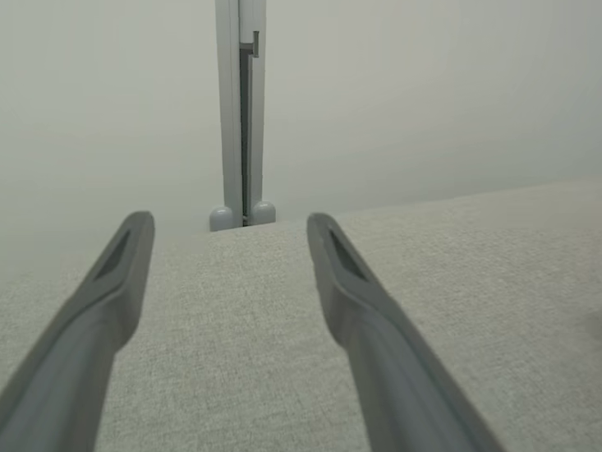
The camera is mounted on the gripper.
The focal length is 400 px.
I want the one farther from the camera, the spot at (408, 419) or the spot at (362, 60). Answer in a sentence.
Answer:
Ranking the spot at (408, 419) and the spot at (362, 60) by depth, the farther comes out as the spot at (362, 60).
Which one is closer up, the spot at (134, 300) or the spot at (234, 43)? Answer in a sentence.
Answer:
Of the two, the spot at (134, 300) and the spot at (234, 43), the one nearest the camera is the spot at (134, 300).
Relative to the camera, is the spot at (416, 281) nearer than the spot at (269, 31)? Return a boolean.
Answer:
true
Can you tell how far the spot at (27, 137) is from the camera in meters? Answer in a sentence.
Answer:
From the lens, the spot at (27, 137) is about 0.478 m away.
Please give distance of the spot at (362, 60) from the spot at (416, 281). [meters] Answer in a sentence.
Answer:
The straight-line distance between the spot at (362, 60) and the spot at (416, 281) is 0.411 m.
